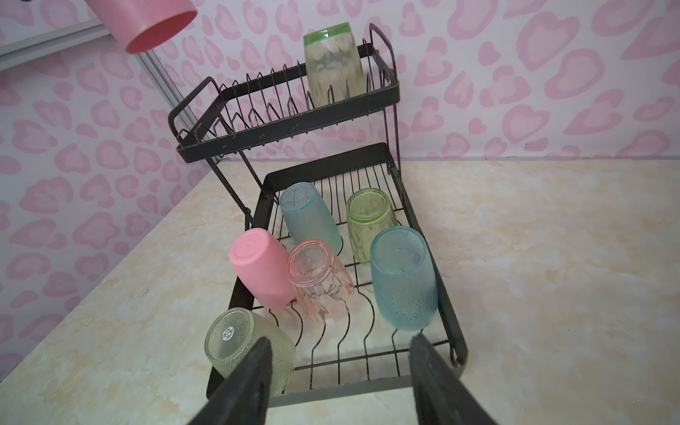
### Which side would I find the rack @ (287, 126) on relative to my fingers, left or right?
For the rack @ (287, 126), it's left.

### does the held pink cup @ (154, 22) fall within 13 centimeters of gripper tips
no

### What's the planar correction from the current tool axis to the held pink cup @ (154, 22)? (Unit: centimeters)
Go 16 centimeters left and 13 centimeters up.

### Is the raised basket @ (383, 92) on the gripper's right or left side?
Going by the photo, right.

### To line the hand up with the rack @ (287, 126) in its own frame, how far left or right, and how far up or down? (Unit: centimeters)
To center the rack @ (287, 126) on the tool axis, the gripper moves 6 centimeters left and 5 centimeters up.

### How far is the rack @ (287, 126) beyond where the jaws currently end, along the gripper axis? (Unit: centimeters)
Around 22 centimeters forward.

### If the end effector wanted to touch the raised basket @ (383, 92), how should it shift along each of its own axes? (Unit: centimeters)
Shift 5 centimeters right, 8 centimeters up and 21 centimeters forward.

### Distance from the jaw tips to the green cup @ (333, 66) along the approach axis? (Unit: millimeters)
About 281 millimeters.

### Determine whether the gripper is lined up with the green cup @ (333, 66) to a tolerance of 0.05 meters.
no

